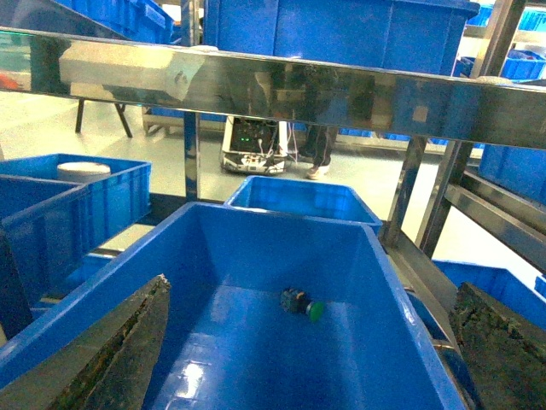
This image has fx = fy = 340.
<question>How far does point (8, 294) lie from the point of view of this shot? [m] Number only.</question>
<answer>0.36</answer>
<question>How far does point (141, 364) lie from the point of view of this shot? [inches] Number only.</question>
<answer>3</answer>
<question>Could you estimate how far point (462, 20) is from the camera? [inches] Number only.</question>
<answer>23</answer>
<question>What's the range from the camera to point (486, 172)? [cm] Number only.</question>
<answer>103</answer>
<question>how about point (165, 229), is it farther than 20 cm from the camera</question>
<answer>Yes.</answer>
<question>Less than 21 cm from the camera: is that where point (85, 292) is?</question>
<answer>No.</answer>
